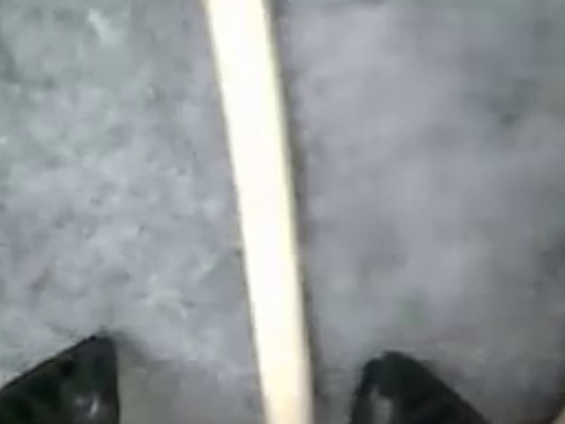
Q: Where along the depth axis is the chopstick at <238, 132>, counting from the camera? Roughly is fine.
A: 12 centimeters
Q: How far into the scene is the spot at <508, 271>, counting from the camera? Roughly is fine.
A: 13 centimeters
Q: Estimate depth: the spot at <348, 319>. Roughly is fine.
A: 13 centimeters
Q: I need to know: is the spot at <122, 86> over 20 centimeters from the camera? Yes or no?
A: no
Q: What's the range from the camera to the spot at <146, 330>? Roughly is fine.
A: 14 centimeters
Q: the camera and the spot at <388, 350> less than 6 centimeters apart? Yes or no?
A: no
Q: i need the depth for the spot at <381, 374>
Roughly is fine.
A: 13 centimeters
